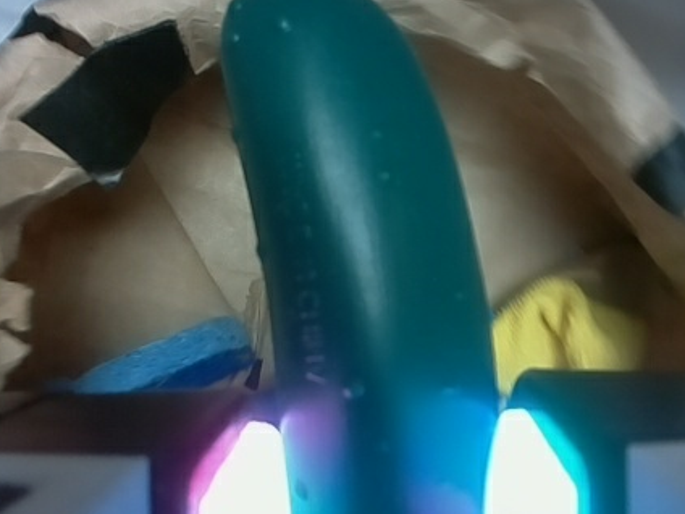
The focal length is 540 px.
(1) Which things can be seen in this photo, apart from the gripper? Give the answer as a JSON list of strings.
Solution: ["long dark green rounded object", "blue sponge-like item", "yellow cloth-like item", "crumpled brown paper", "black patches on the paper"]
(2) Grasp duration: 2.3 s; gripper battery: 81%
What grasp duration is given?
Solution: The grasp duration given is 2.3 s.
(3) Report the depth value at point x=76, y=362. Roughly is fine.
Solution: 232 mm
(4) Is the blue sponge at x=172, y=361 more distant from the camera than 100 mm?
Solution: yes
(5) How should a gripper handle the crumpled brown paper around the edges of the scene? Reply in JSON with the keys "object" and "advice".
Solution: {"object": "crumpled brown paper", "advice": "Pinch it gently and lift slowly, since paper tears easily."}
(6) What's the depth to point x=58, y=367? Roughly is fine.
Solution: 231 mm
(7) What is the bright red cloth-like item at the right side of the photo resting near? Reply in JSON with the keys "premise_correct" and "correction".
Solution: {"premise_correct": false, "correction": "The cloth-like item at the right is yellow, not red."}
